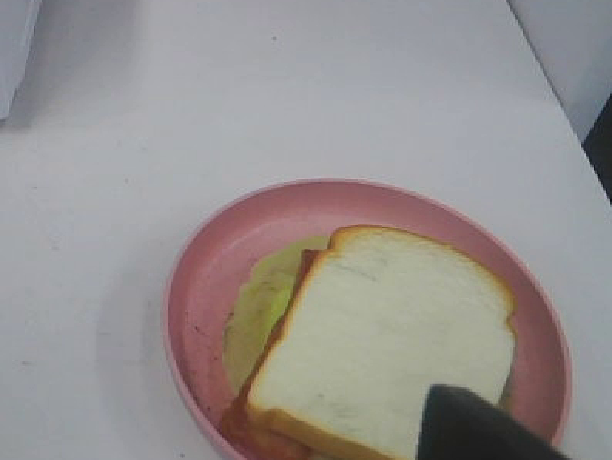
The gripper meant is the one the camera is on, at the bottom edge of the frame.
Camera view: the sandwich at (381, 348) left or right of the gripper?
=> right
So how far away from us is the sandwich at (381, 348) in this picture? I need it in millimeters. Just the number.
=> 367
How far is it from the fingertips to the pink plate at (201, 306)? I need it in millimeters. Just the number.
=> 304
